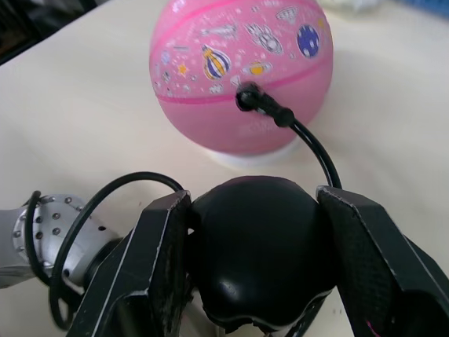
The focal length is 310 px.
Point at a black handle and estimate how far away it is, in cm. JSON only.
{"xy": [260, 257], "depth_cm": 7.7}
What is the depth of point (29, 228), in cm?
22.4
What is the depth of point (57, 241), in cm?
22.5
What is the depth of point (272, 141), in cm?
30.1
